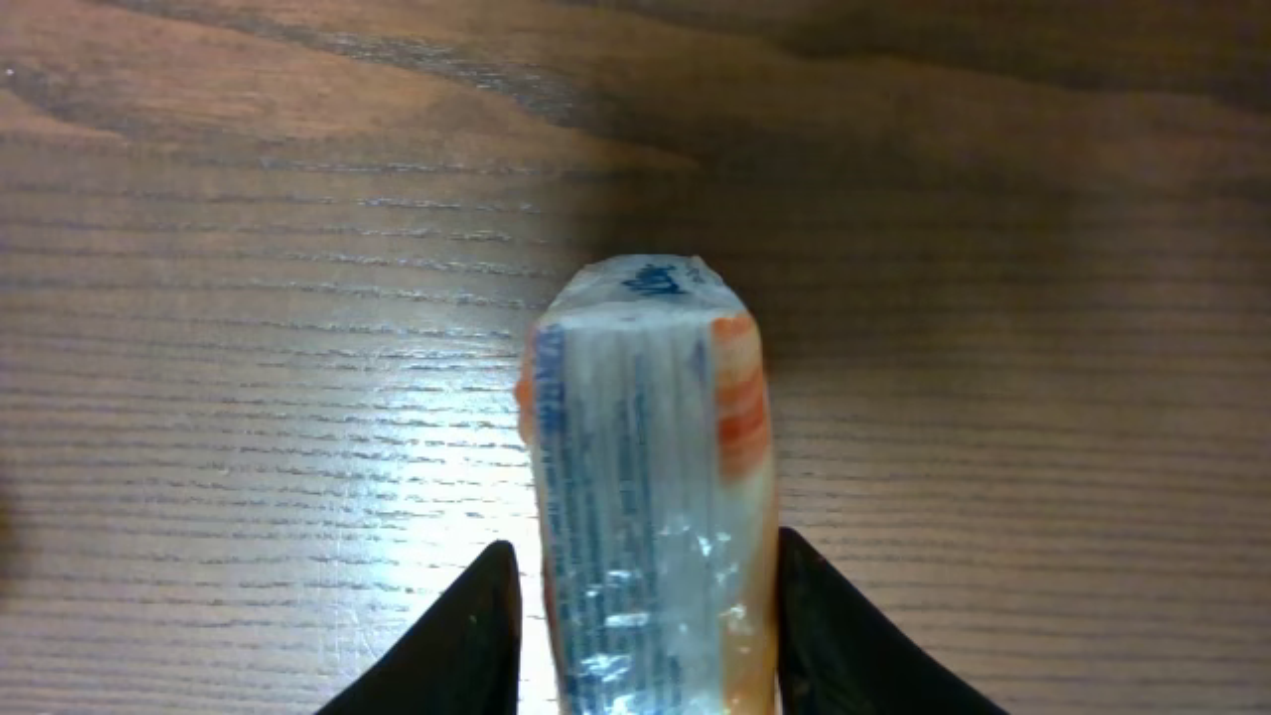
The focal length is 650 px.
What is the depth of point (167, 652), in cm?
13.8
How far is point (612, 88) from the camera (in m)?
0.111
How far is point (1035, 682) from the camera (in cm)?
14.1
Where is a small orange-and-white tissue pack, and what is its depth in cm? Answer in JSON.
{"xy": [642, 390], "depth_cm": 7.4}
